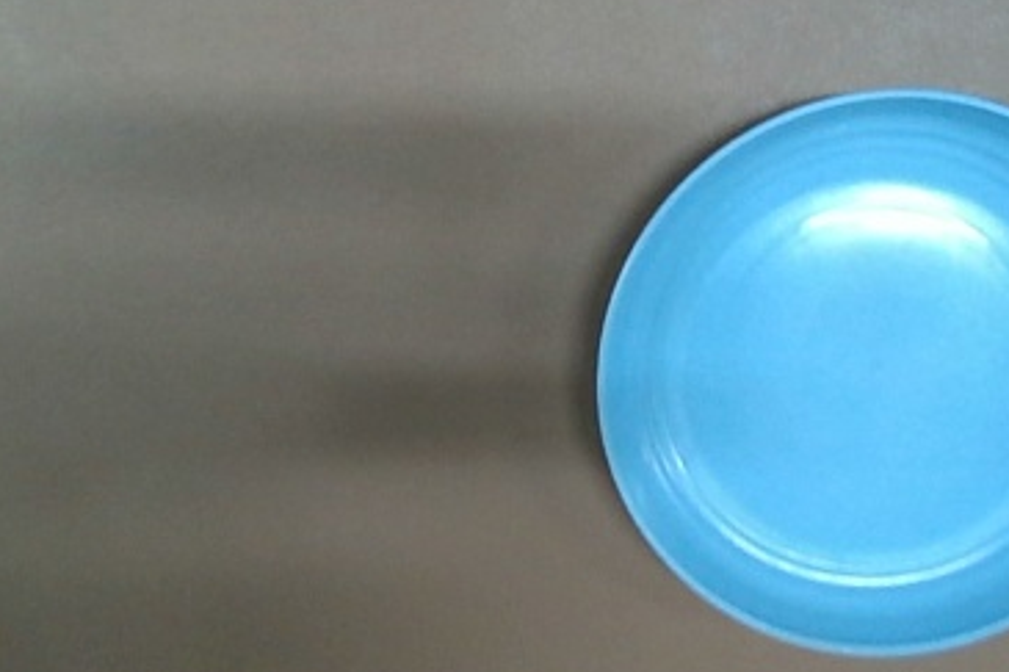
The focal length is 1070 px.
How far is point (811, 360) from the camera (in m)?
0.382
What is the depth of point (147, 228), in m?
0.382
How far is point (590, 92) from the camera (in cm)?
36.9
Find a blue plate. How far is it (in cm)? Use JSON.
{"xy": [894, 363], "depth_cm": 38.2}
